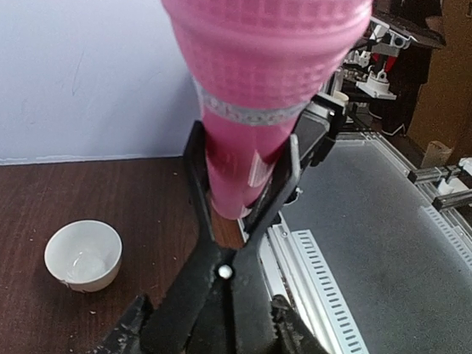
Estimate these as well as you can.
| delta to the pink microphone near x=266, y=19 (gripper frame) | Right by 0.01 m; up by 0.09 m; back by 0.01 m |
